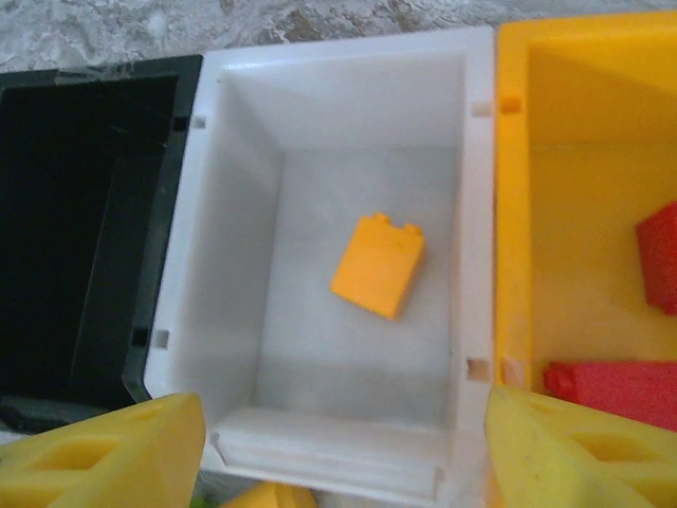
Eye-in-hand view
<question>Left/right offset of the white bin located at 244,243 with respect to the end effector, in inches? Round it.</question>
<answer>left by 2</answer>
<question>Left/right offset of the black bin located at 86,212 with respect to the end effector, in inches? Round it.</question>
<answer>left by 6</answer>
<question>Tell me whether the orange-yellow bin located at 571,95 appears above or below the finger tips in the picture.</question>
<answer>above</answer>
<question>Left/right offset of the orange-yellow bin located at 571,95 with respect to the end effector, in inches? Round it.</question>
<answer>right by 4</answer>
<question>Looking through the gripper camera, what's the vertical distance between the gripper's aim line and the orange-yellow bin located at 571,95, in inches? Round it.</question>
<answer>up by 2</answer>
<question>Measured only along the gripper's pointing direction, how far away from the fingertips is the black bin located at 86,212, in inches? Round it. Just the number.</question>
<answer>7</answer>
